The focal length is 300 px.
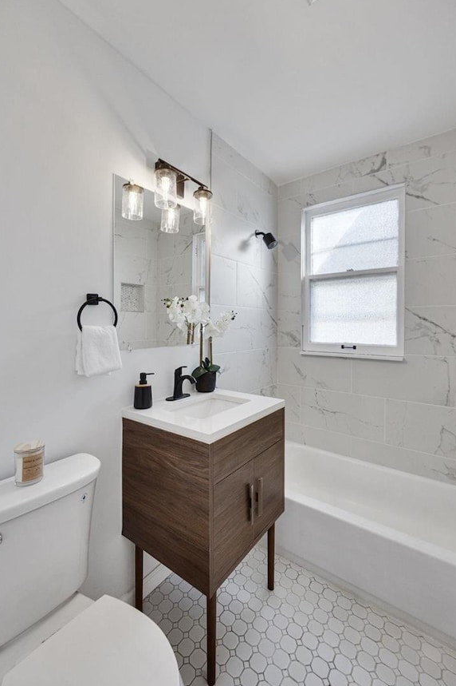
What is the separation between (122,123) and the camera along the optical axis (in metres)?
1.30

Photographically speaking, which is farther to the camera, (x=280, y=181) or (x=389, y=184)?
(x=280, y=181)

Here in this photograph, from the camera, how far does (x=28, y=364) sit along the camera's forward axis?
40.8 inches

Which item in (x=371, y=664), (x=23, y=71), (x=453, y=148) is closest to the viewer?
(x=23, y=71)

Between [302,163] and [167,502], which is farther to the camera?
[302,163]

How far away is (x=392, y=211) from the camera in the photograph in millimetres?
2082

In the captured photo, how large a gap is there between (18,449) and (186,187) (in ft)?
4.73

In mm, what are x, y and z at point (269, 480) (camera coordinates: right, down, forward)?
(192, 641, 1466)

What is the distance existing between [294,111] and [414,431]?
6.94 feet

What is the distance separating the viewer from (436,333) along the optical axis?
194cm

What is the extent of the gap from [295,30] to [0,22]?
1.08 meters

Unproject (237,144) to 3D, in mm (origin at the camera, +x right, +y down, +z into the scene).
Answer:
(66, -1341, 1974)

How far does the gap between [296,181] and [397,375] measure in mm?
1696

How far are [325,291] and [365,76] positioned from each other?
1327 millimetres

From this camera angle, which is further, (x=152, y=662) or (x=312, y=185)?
(x=312, y=185)

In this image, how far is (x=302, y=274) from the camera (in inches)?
97.5

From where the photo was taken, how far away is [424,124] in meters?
1.78

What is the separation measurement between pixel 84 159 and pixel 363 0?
3.99ft

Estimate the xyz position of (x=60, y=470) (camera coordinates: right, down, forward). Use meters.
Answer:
(-0.56, 0.42, 1.02)

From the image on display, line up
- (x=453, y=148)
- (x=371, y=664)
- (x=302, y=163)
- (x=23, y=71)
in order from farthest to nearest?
(x=302, y=163)
(x=453, y=148)
(x=371, y=664)
(x=23, y=71)

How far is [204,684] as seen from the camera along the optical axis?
121 centimetres

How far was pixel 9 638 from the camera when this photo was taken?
866mm

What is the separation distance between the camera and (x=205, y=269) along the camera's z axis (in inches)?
69.8
